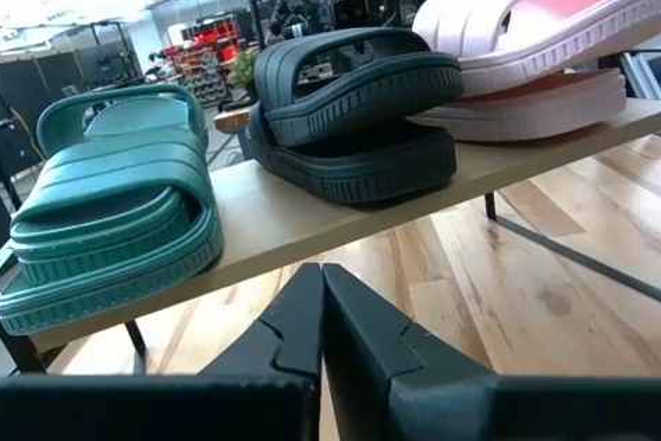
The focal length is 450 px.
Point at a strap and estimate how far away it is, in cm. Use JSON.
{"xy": [458, 21], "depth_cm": 26.7}
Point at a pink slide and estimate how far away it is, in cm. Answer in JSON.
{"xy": [572, 25], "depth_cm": 20.6}
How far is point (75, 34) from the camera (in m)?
4.560
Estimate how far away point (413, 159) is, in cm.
23.1
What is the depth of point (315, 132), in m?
0.224
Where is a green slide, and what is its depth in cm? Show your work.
Pixel: (114, 223)
Opposite edges: (12, 220), (210, 190)
Size in pixels = sqrt((210 - 12)**2 + (220 - 190)**2) = 200 px
Physical size ~ 9.6 cm
Depth = focal length * physical size / size in pixels = 450 * 9.6 / 200 = 21.6 cm
